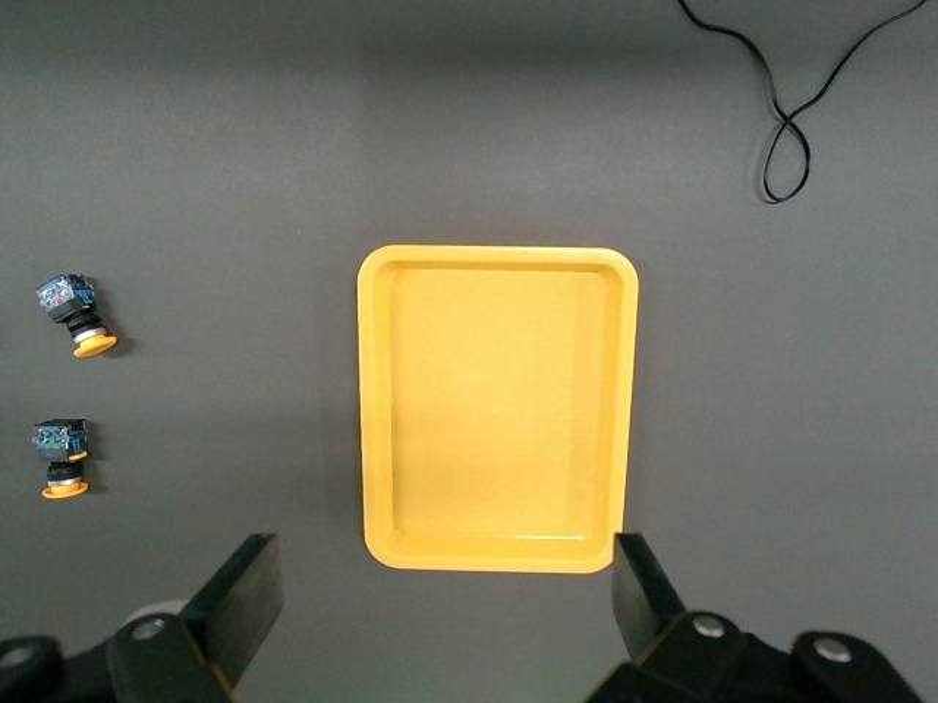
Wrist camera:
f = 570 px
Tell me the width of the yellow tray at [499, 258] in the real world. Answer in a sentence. Width-wise, the yellow tray at [499, 258] comes in at 26.4 centimetres.
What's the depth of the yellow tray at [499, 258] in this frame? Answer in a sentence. The depth at the yellow tray at [499, 258] is 53.1 centimetres.
